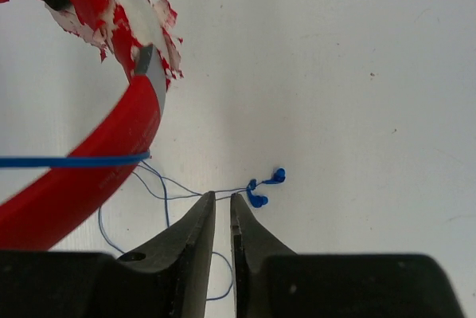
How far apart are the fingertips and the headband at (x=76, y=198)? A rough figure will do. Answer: 7 centimetres
